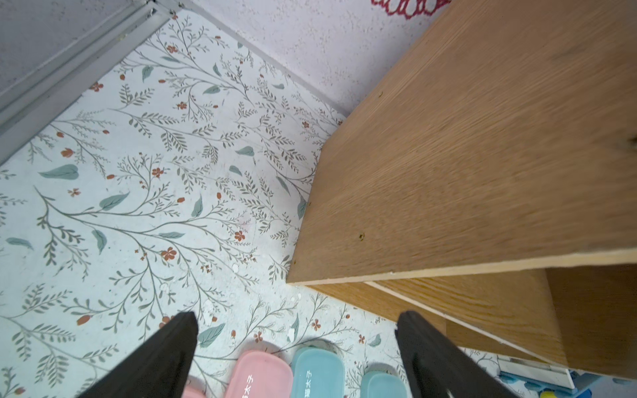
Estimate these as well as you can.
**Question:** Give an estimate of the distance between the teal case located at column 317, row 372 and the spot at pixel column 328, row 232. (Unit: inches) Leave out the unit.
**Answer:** 6.8

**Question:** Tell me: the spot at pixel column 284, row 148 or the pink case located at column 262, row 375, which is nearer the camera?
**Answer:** pink case located at column 262, row 375

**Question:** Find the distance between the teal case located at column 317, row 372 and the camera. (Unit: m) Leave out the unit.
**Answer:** 0.285

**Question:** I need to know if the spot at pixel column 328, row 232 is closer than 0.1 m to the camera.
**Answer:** No

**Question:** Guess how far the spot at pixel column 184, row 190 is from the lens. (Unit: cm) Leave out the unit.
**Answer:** 30.9

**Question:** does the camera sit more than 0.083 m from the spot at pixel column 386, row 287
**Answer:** Yes

